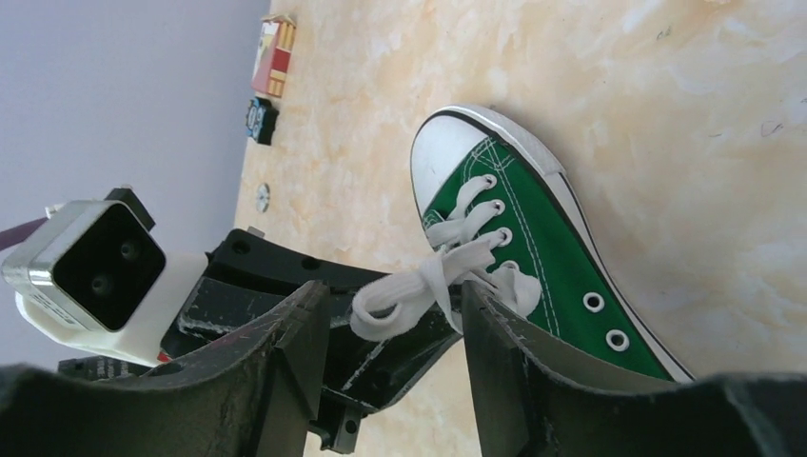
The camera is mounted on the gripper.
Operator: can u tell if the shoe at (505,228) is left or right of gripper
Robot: Going by the photo, right.
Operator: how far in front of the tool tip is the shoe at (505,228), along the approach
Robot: 1.8 in.
